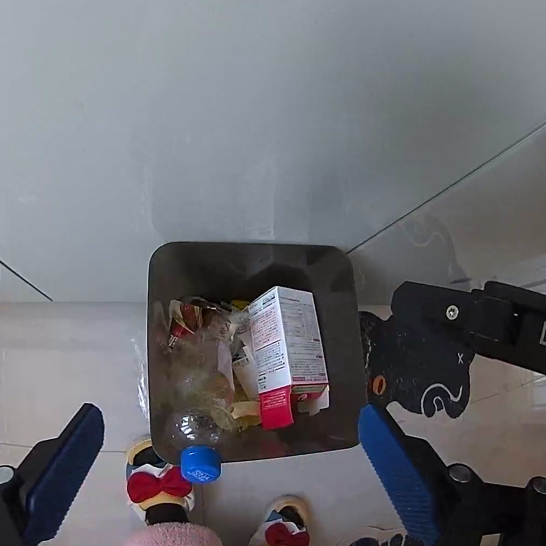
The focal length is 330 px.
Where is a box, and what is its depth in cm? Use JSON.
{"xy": [285, 326], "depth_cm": 34.5}
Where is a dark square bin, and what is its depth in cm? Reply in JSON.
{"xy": [210, 270], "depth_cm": 35.4}
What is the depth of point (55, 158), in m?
0.15
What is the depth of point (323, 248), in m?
0.32
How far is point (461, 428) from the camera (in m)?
0.76
